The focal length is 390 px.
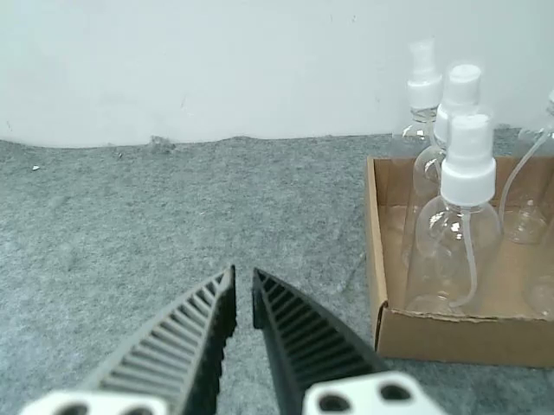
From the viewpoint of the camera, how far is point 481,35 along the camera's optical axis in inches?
15.50

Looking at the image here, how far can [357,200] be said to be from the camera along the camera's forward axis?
14.61 inches

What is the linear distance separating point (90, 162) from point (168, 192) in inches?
5.39

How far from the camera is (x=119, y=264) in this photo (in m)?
0.333

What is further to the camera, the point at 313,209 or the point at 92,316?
the point at 313,209

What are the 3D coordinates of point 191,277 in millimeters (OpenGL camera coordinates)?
(-67, -54, -313)

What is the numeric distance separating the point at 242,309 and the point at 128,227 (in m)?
0.156

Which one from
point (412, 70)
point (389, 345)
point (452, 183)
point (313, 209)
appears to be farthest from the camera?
point (313, 209)

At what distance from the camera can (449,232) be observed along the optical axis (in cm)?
20.1

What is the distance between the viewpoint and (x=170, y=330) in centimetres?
9.5

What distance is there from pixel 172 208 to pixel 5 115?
295 mm

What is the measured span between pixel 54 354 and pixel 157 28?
331 mm

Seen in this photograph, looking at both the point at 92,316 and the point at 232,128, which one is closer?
the point at 92,316

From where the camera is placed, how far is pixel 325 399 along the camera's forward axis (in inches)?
2.84

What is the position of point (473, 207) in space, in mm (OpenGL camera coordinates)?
(95, 1, -188)

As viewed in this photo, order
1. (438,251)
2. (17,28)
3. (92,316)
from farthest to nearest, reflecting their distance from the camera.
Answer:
(17,28) > (92,316) > (438,251)

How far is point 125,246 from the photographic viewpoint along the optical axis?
1.151 feet

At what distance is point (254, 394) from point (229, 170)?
25.4cm

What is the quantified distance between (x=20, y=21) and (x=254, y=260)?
0.376 meters

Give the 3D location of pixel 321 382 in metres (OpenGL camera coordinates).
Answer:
(0.009, -0.035, -0.079)

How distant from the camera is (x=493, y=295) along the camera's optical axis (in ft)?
0.896

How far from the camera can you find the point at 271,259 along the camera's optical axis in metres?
0.320

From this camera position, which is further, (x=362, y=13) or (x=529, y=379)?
(x=362, y=13)
